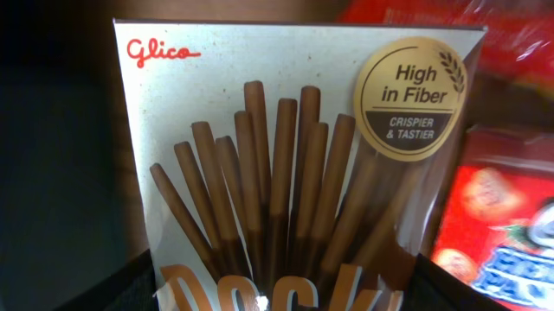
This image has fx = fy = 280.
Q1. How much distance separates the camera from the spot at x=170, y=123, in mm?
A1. 61mm

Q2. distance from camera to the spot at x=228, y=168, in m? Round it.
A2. 0.06m

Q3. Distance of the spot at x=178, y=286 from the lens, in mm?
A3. 70mm

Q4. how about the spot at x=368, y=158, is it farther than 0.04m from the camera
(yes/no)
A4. yes

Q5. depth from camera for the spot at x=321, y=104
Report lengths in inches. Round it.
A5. 2in

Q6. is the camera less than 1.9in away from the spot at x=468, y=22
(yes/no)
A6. no

